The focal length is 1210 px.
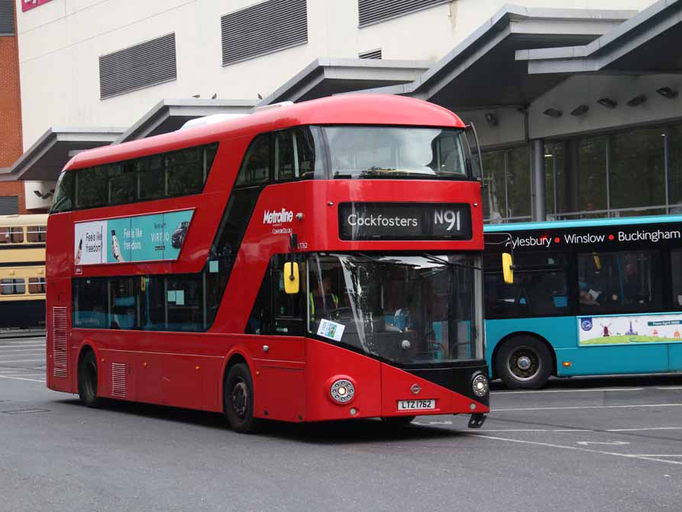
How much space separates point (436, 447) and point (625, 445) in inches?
78.0

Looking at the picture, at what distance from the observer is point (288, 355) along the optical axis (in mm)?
13587

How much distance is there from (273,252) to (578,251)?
7.72 metres

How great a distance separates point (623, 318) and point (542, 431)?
6.15 m

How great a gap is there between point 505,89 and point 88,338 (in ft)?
46.6

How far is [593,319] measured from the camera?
19852 millimetres

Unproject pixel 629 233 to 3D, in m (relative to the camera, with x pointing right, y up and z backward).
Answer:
(4.74, 0.37, -19.87)

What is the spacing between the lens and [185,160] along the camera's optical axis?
52.5 feet

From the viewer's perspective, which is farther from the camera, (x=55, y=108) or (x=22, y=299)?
(x=55, y=108)

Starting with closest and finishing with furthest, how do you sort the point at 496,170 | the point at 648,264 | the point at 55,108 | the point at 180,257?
the point at 180,257, the point at 648,264, the point at 496,170, the point at 55,108

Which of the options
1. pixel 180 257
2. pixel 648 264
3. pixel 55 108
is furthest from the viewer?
pixel 55 108

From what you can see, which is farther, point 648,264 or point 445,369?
point 648,264

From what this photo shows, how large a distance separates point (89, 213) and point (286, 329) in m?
6.00

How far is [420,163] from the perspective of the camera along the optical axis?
13.6m

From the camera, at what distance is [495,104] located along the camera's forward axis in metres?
30.9

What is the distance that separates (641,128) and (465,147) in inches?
591

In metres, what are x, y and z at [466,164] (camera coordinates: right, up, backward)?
(1.44, 1.05, -13.91)

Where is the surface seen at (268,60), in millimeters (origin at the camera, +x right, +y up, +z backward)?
(-2349, 6307, -39161)

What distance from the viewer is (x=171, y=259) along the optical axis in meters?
16.3

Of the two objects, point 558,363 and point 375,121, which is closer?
point 375,121

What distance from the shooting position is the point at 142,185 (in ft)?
55.7

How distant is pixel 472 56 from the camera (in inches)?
1062

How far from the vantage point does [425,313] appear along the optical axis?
44.0 feet
